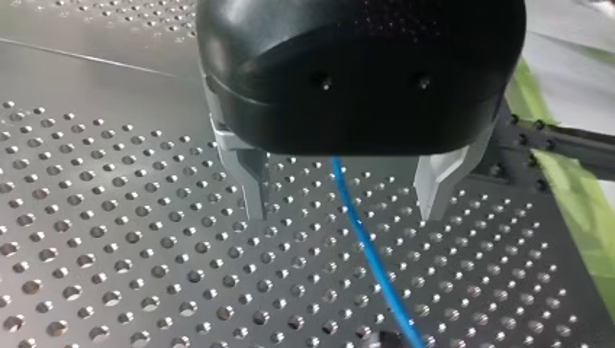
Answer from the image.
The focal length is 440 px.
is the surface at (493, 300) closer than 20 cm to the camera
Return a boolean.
False
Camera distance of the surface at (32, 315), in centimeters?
Roughly 22.2 cm
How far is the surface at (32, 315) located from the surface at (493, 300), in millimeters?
Roughly 272 mm
